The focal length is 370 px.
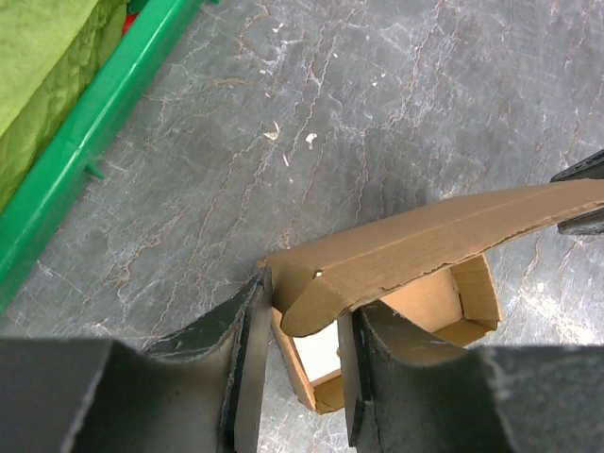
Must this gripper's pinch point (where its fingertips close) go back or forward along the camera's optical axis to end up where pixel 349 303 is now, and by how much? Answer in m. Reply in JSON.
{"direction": "back", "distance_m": 0.050}

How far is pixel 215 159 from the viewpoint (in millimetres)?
217

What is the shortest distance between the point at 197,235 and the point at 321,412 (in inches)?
4.62

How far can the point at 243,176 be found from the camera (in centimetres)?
22.1

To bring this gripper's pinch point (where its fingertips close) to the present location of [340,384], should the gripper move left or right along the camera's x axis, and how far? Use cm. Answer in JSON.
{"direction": "right", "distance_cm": 2.1}

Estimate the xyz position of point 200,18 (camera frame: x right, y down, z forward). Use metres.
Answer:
(-0.066, -0.129, 0.226)

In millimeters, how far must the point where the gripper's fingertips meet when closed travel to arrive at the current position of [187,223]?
91

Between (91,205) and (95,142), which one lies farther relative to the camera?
(91,205)

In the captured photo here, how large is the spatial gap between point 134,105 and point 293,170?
97 millimetres

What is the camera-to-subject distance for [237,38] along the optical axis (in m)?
0.23

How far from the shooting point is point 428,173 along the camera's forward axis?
10.21 inches

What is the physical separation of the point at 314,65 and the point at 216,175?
10.0 cm

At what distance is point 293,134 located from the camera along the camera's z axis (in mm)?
234

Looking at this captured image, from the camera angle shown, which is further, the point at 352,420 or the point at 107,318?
the point at 107,318

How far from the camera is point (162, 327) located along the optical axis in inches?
7.76

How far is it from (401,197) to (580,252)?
0.16m

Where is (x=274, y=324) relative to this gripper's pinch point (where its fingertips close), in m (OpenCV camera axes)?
(-0.017, 0.035, 0.059)

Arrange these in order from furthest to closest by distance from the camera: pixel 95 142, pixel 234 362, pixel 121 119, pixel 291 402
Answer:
pixel 291 402 > pixel 121 119 > pixel 95 142 > pixel 234 362

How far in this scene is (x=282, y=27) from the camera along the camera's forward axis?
24.2 cm

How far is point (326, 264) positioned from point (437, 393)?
71 millimetres

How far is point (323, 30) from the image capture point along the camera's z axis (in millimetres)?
250

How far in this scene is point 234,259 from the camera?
0.21 m

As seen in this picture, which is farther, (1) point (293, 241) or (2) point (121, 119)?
(1) point (293, 241)

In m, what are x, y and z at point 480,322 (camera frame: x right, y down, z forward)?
(0.110, 0.061, 0.234)

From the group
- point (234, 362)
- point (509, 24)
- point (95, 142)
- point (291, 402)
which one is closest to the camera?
point (234, 362)

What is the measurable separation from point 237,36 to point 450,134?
6.39 inches

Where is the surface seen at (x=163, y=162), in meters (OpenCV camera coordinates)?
(-0.081, -0.036, 0.208)
